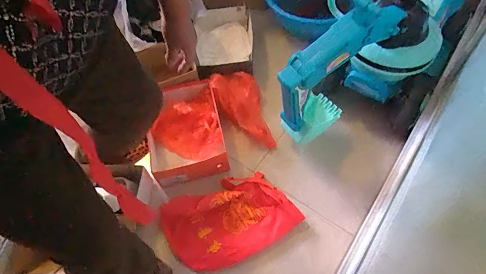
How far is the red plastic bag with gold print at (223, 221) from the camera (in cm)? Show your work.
Opposite edges: (171, 249), (294, 203)
Actual size ~ 37.4 cm
Size in pixels = sqrt((294 - 171)**2 + (249 - 203)**2) = 131 px
Focal length ~ 350 px
Distance from the camera = focal length * actual size / size in pixels = 350 * 37.4 / 131 = 99.9 cm
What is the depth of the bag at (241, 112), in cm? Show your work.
Opposite edges: (239, 71), (268, 148)
Actual size ~ 26.7 cm
Size in pixels = sqrt((268 - 239)**2 + (148 - 71)**2) = 82 px
Distance from the camera = focal length * actual size / size in pixels = 350 * 26.7 / 82 = 114.0 cm
